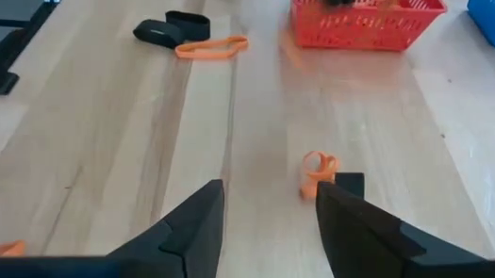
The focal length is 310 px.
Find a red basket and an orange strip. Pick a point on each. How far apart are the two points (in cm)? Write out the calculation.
Red basket: at (368, 27), depth ≈ 31.4 cm
Orange strip: at (236, 41), depth ≈ 34.5 cm
Gap in the image plane ≈ 13.8 cm
Depth gap = 34.5 - 31.4 = 3.1 cm
Distance = √(gap in the image plane² + depth gap²) = √(13.8² + 3.1²) = 14.1 cm
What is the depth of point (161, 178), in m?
0.236
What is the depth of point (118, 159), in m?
0.245
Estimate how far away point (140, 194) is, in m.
0.227
